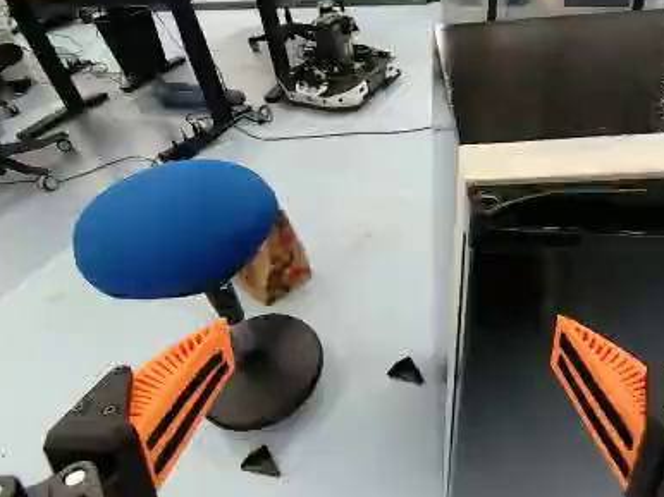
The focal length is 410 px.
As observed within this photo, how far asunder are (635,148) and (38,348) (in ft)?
5.12

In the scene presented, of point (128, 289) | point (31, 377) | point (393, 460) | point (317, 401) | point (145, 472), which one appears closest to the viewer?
point (145, 472)

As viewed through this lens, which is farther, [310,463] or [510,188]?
[310,463]

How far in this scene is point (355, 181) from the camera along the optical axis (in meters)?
1.70

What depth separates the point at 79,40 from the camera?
4.06 meters

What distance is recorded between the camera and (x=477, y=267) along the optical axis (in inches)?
11.18

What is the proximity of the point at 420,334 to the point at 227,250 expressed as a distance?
0.67 m

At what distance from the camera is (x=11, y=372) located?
128.8cm

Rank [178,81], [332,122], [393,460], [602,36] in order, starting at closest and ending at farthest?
[602,36] < [393,460] < [332,122] < [178,81]

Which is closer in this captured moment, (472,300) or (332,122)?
(472,300)

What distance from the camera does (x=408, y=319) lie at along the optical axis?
45.52 inches

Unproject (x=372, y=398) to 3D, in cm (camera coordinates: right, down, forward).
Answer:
(10.2, 36.6, 100.9)

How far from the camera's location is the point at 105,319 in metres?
1.38

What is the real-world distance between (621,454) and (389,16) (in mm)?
3927

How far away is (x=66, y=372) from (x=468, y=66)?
4.326ft

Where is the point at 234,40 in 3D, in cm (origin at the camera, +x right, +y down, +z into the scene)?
(-76.9, -168.2, 341.3)

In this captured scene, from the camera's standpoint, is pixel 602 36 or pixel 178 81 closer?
pixel 602 36

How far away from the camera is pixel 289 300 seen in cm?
129.1

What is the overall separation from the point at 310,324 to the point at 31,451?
71.8 centimetres

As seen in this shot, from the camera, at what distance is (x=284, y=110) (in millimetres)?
2305

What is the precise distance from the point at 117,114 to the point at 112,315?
173.9 centimetres

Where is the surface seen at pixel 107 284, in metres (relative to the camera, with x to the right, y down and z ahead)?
(-0.291, 0.047, 0.586)

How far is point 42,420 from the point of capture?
3.777 ft
